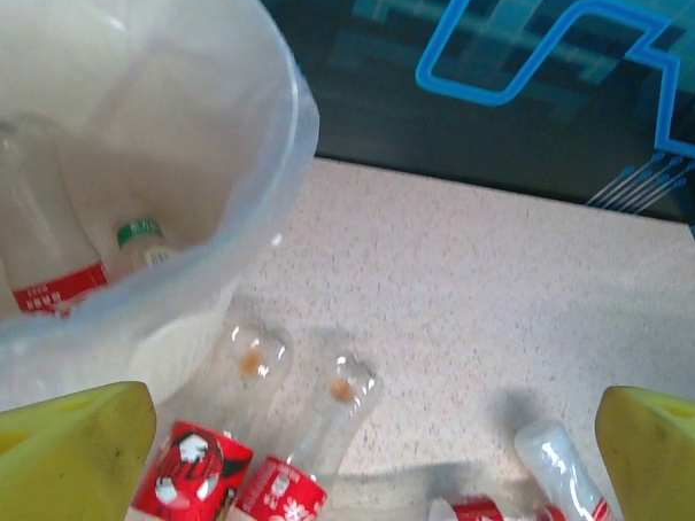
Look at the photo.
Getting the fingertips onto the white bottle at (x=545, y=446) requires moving 17.0 cm to the right, 30.4 cm down and 23.5 cm forward.
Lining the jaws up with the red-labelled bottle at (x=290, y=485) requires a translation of 6.5 cm to the left and 25.3 cm down.
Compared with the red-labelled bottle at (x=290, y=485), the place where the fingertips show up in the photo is higher.
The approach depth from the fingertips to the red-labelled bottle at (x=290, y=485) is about 15.5 cm.
